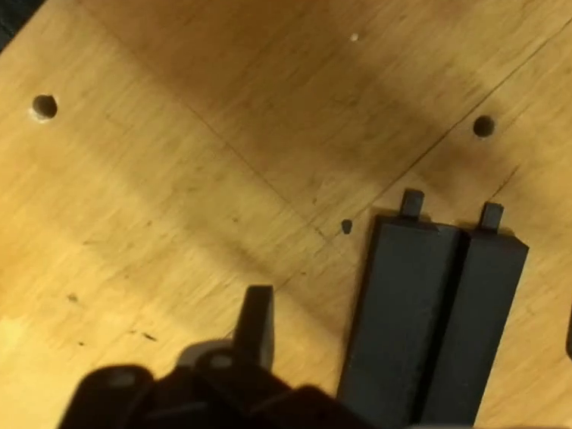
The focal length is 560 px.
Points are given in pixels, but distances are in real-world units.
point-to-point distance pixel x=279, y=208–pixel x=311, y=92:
0.050 m
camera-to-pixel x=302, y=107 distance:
0.225 m
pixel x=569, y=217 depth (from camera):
0.238 m
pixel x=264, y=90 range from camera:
0.224 m
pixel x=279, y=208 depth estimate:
0.238 m
